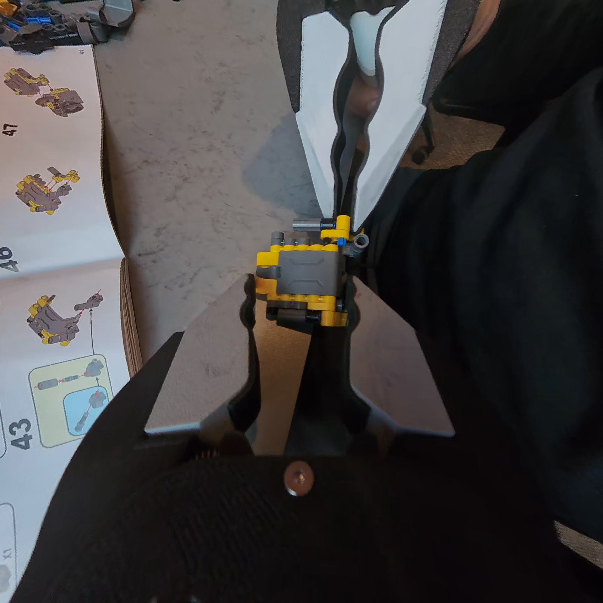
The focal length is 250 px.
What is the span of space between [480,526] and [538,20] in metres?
0.351

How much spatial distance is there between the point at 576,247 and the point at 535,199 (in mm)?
38

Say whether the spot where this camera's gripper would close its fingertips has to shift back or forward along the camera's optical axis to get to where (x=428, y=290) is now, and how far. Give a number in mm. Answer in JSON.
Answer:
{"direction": "forward", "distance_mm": 41}

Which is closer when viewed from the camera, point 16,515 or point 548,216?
point 16,515

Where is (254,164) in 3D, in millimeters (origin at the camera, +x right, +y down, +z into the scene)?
(-33, -98, 180)

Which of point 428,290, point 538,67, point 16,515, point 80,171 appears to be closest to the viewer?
point 16,515

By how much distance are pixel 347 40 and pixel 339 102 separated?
0.077 ft

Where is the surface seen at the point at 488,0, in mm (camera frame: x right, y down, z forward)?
(109, -176, 148)

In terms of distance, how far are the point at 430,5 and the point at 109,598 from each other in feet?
0.663

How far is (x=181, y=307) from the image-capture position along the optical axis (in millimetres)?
144

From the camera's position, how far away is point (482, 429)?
0.062 meters

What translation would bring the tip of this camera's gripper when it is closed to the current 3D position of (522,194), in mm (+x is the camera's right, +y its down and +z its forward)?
(140, -52, 7)

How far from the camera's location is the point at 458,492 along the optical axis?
50 millimetres

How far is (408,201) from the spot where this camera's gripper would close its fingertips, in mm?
198

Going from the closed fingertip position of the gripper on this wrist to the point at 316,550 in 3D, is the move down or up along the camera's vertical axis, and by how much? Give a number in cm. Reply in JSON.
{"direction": "down", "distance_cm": 5.6}

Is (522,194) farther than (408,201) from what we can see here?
No

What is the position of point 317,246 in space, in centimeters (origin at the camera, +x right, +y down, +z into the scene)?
(0.9, -3.1, 14.2)

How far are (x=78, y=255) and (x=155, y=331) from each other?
0.059 m

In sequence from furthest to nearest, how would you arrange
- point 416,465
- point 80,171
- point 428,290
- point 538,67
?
point 538,67, point 428,290, point 80,171, point 416,465

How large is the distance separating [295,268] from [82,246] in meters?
0.116

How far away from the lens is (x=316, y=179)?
0.468ft

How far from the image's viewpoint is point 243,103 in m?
0.195

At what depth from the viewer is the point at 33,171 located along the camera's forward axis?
14.0 centimetres

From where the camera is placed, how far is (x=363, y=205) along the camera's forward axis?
0.136 m

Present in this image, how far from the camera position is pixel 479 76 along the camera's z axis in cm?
24.8

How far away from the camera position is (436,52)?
0.111 meters

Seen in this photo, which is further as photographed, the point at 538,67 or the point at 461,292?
the point at 538,67
